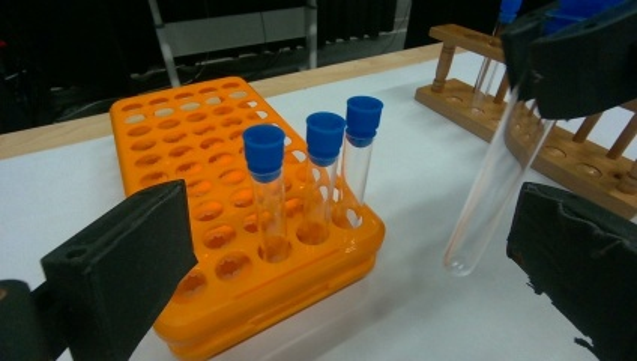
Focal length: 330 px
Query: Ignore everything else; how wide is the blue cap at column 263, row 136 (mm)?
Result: approximately 14 millimetres
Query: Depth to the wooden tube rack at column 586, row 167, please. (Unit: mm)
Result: approximately 283 millimetres
